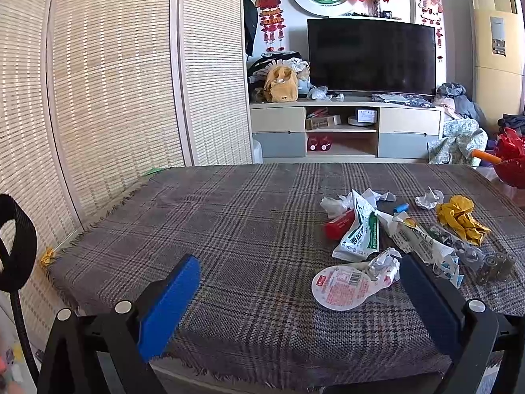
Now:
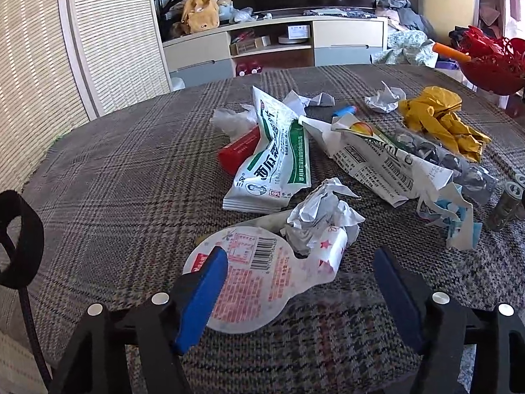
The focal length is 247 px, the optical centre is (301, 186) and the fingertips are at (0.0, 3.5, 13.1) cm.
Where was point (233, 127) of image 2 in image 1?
[333, 210]
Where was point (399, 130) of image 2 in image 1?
[432, 223]
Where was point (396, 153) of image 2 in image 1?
[426, 238]
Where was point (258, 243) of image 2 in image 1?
[352, 274]
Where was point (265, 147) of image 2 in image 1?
[357, 227]
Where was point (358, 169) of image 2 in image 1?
[405, 245]
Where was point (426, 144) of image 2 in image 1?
[446, 233]
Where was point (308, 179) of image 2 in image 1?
[377, 247]
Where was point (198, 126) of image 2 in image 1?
[301, 201]
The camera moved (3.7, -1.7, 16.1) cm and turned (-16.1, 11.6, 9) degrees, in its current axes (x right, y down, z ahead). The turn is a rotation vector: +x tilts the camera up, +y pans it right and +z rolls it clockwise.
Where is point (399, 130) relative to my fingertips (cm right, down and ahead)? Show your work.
In image 1: (432, 223)
Lens distortion: too large to triangulate
Depth by eye ≈ 22.0 cm
Right of the camera ≈ 9.4 cm
Down from the camera ≈ -5.4 cm
Offset = (right, down, depth) - fingertips = (9.4, -5.4, 22.0) - (0.0, 3.5, 13.1) = (9.4, -8.9, 8.9) cm
Would the fingertips close on that exact spot? no
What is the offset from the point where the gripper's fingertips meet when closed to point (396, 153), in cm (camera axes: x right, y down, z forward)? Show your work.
In image 1: (426, 238)
Lens distortion: too large to triangulate
Depth by eye ≈ 16.8 cm
Right of the camera ≈ 6.9 cm
Down from the camera ≈ -2.4 cm
Offset = (right, down, depth) - fingertips = (6.9, -2.4, 16.8) - (0.0, 3.5, 13.1) = (6.9, -5.9, 3.7) cm
Would the fingertips close on that exact spot? no
